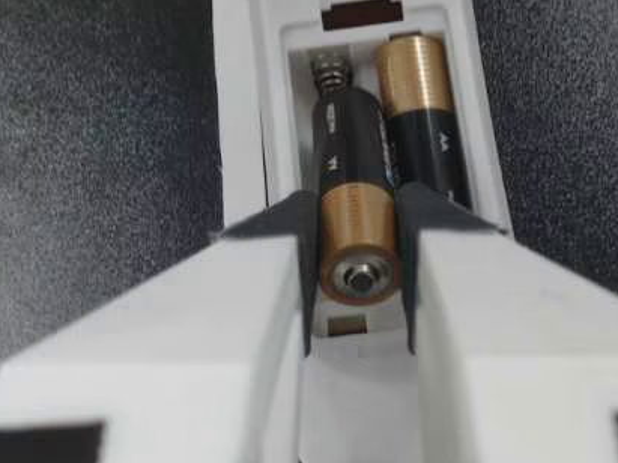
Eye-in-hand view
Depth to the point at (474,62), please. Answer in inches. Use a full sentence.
The camera sees the point at (474,62) at a depth of 7.2 in.
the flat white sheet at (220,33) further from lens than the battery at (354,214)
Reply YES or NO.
YES
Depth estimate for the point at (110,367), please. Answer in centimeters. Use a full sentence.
The point at (110,367) appears at a camera distance of 6.9 cm.
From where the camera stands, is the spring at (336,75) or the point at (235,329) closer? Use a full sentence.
Out of the spring at (336,75) and the point at (235,329), closest to the camera is the point at (235,329).
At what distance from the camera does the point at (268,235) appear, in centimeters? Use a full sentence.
Seen from the camera, the point at (268,235) lies at a depth of 10.7 cm.
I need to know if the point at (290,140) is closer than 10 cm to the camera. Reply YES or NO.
NO
